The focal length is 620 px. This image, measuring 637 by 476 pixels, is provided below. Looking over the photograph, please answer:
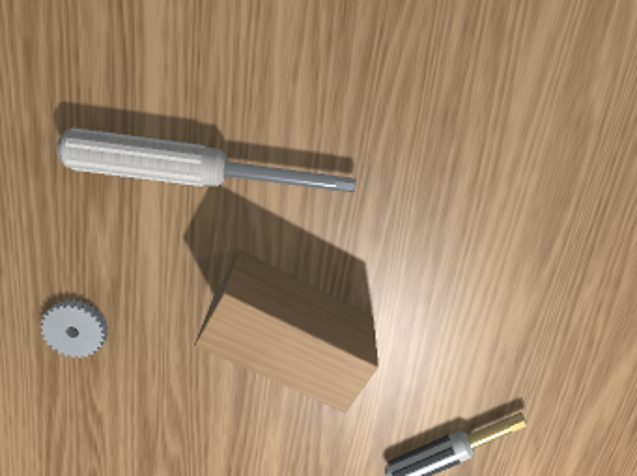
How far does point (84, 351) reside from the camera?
35.4cm

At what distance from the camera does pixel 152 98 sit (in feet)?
1.007

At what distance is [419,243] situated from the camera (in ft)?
1.083

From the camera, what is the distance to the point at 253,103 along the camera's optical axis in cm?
30.6

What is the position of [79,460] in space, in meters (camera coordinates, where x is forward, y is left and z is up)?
(0.393, 0.147, -0.139)

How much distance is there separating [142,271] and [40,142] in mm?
79

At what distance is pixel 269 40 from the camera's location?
0.295 metres

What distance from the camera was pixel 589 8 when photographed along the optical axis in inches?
11.12

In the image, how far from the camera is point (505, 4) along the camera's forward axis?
28.4 centimetres

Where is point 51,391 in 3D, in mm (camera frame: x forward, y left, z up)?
(373, 154, -90)

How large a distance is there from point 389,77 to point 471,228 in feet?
0.296

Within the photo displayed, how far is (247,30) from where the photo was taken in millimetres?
294
